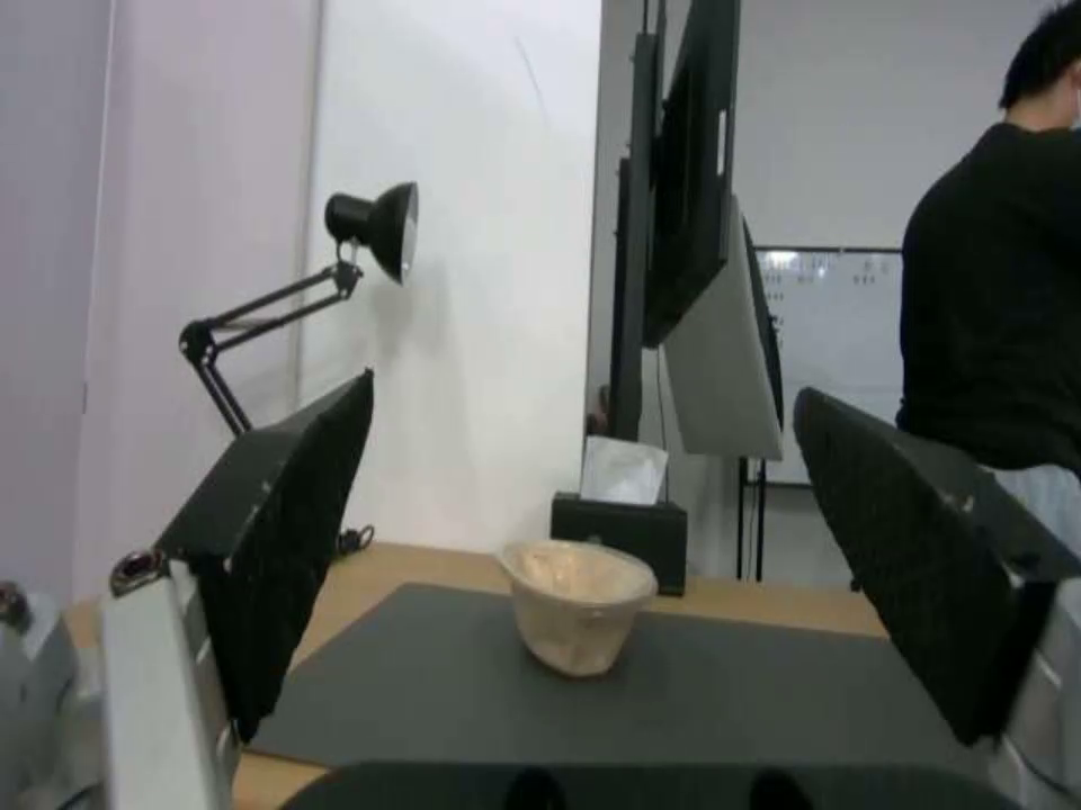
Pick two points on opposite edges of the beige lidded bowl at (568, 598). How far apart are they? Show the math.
Real size: about 14.2 cm
Endpoints: (499, 557), (629, 634)
Apparent size = sqrt((629 - 499)^2 + (634 - 557)^2) = 151 px
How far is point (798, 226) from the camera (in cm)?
287.2
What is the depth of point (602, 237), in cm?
310.1
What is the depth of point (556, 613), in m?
0.48
